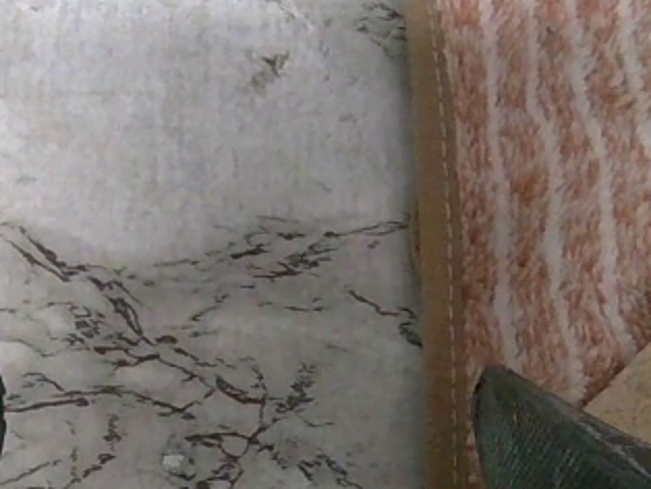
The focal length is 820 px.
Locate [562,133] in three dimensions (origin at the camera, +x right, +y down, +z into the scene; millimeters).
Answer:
(52, -24, 186)

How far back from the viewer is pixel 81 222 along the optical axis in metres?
0.181

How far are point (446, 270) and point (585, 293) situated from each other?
0.098ft

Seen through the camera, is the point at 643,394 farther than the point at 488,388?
Yes

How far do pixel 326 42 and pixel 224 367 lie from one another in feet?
0.269

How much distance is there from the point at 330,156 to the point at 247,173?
0.020m

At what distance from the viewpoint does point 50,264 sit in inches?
7.00

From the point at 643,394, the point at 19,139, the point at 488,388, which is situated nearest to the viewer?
the point at 488,388

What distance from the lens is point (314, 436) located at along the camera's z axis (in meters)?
0.173

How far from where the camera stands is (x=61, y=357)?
0.565 ft

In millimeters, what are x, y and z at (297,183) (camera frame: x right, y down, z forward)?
(-7, -14, 189)

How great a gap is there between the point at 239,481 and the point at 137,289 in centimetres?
4.8

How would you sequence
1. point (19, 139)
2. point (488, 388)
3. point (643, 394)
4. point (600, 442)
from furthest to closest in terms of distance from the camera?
point (19, 139) > point (643, 394) > point (488, 388) > point (600, 442)

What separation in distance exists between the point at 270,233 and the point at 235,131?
26mm

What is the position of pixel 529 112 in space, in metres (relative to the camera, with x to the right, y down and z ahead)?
(0.045, -0.029, 0.186)

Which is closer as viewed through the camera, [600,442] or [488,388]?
[600,442]

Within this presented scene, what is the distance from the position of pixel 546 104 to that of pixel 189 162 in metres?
0.081

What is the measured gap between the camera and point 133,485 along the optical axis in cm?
16.6

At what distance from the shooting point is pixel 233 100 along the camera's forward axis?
0.634 feet

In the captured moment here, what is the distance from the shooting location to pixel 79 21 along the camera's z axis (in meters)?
0.195

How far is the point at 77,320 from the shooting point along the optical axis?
17.5cm

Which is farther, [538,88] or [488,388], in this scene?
[538,88]

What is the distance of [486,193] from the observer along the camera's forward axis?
17.8cm
